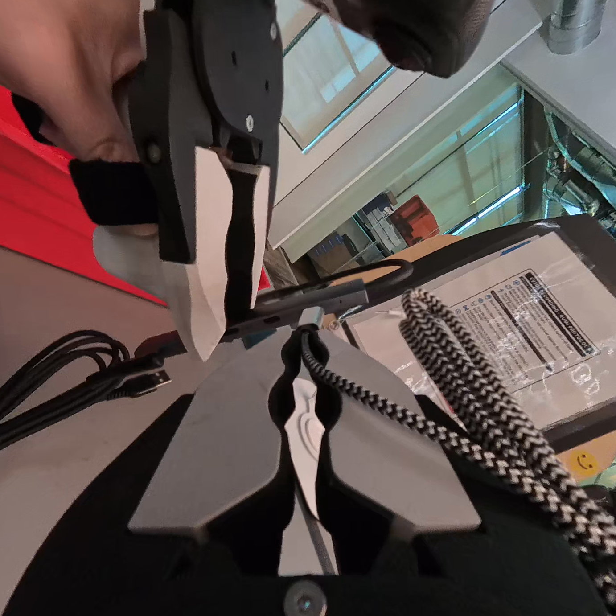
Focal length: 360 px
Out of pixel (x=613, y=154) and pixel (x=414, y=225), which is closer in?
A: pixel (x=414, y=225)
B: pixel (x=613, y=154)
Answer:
B
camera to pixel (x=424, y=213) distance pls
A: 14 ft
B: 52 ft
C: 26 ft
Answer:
A
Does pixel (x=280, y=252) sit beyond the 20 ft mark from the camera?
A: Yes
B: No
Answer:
B
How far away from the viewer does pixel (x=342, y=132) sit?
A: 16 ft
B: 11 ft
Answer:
B
